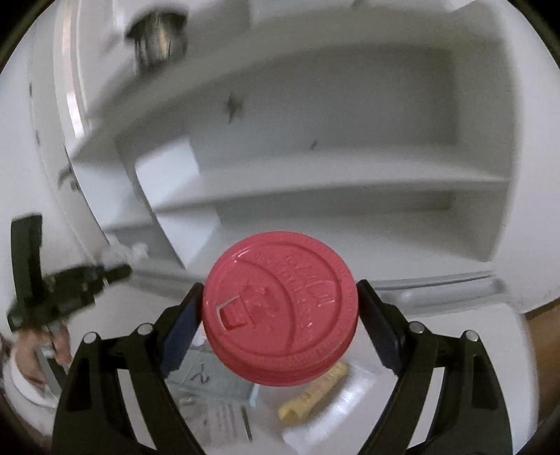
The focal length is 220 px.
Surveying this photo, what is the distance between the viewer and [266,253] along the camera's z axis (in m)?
0.106

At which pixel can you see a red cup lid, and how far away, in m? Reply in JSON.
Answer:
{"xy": [280, 308], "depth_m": 0.088}

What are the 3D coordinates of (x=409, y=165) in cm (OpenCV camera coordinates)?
(13.8, -6.9, 19.7)

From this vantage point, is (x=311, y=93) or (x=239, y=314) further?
(x=311, y=93)

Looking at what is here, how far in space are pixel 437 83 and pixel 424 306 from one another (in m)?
0.297

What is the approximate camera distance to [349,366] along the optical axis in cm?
15.9

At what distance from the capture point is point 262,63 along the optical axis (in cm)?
24.1

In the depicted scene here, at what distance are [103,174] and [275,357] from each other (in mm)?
506

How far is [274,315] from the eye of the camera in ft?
0.283

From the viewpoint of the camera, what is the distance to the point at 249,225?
40.2cm

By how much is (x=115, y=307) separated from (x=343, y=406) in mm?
379

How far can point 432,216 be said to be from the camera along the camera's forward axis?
299 mm

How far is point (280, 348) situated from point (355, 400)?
12.4 cm

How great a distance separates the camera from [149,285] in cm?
31.8

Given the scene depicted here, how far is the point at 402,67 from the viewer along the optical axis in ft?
0.643

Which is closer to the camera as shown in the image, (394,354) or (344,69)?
(394,354)

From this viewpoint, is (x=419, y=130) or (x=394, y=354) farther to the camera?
(x=419, y=130)

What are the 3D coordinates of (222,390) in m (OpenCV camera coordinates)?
(-0.059, 0.157, 0.161)
